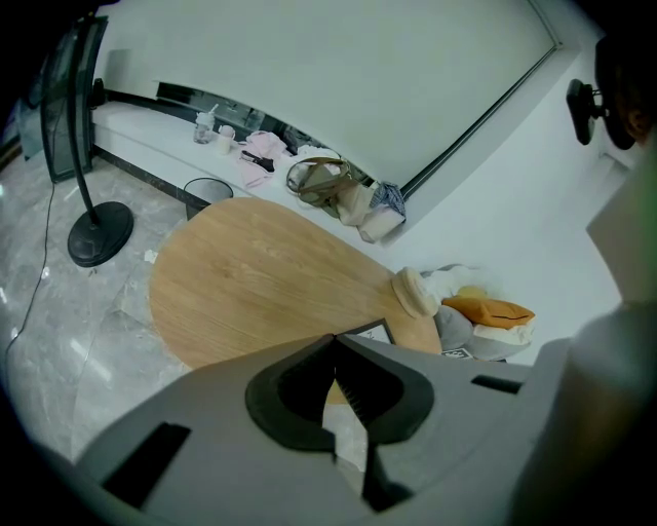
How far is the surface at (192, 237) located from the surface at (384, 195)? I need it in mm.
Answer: 836 mm
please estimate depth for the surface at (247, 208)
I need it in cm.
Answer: 39.6 cm
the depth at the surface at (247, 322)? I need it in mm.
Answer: 245 mm
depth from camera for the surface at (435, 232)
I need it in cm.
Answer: 78.1 cm
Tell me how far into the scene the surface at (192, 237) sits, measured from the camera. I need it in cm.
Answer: 25.9 cm
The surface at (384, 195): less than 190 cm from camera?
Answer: yes
